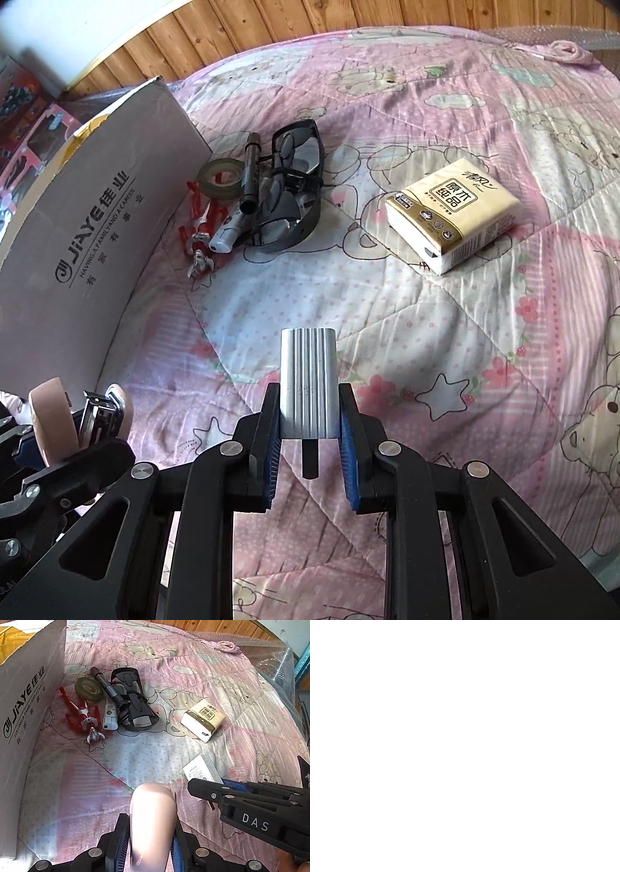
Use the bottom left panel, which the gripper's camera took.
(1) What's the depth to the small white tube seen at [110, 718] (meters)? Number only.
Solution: 0.227
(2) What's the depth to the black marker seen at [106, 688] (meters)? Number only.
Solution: 0.259
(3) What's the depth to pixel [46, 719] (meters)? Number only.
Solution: 0.217
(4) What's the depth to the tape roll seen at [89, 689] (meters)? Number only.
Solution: 0.256
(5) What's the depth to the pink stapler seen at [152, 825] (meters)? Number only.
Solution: 0.082
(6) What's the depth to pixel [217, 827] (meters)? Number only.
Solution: 0.200
